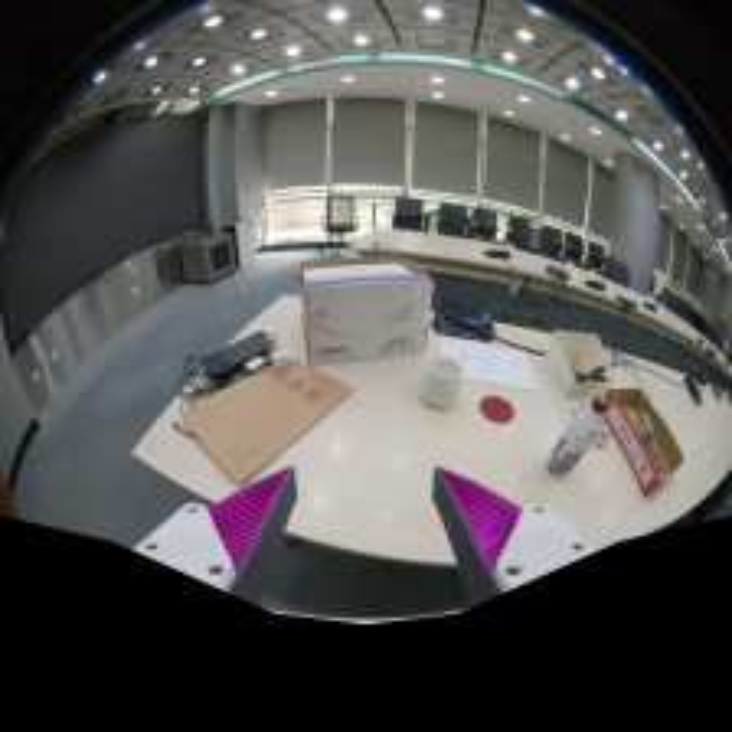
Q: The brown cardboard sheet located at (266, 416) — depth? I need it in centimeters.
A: 57.6 cm
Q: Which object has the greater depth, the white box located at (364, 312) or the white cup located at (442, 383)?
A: The white box
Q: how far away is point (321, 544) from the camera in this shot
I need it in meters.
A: 0.371 m
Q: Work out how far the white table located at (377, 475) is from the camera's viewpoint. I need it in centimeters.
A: 47.9 cm
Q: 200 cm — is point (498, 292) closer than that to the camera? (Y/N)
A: N
